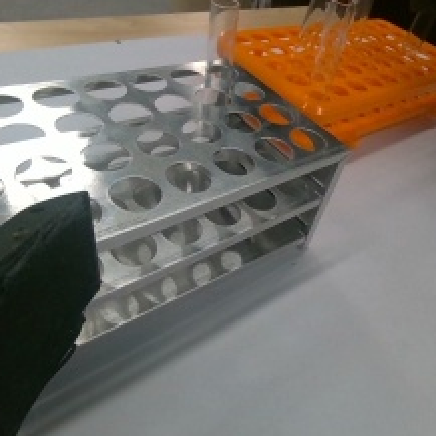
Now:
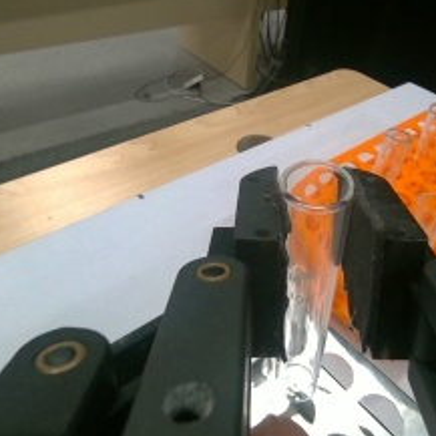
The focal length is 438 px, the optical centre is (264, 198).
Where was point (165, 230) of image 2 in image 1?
[134, 64]
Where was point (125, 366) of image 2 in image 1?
on the gripper
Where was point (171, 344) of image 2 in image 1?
on the gripper
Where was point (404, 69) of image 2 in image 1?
hidden
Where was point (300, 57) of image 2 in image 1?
hidden
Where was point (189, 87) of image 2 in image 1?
hidden
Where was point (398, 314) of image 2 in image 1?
on the gripper
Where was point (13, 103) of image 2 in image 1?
out of view
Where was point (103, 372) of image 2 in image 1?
on the gripper
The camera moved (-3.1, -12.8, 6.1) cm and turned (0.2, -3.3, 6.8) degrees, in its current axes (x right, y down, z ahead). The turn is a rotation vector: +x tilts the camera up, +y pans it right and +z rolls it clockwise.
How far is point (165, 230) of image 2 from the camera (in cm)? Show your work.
Match in image 1: (134, 64)
Lens distortion: small
Corrected for the turn = (134, 64) rotated by (-0.2, 3.3, -6.8) degrees = (147, 82)
Parallax in y = 82 - 230 = -148 px
Pixels from centre = 82 - 198 = -116 px
Depth = (focal length × move down - pixels from centre × move ahead) / parallax = (438 × (-12.8) - (-116) × 6.1) / (-148) = (-5606.4 - (-707.6)) / (-148) = -4898.8 / (-148) = 33.1 cm
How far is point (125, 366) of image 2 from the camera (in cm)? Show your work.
Match in image 1: it moves with the camera, so can't triangulate
Depth by eye ≈ 6.6 cm
